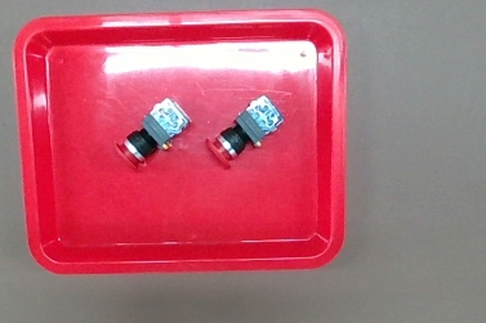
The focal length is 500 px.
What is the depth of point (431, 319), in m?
0.564
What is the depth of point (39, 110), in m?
0.518
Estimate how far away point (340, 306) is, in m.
0.562
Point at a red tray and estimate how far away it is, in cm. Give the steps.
Location: (92, 72)
Edge pixels: (20, 145), (344, 138)
Apparent span = √((344 - 20)² + (145 - 138)²) = 324 px
Actual span ≈ 33.0 cm
Distance = focal length × actual span / apparent span = 500 × 33.0 / 324 = 50.9 cm
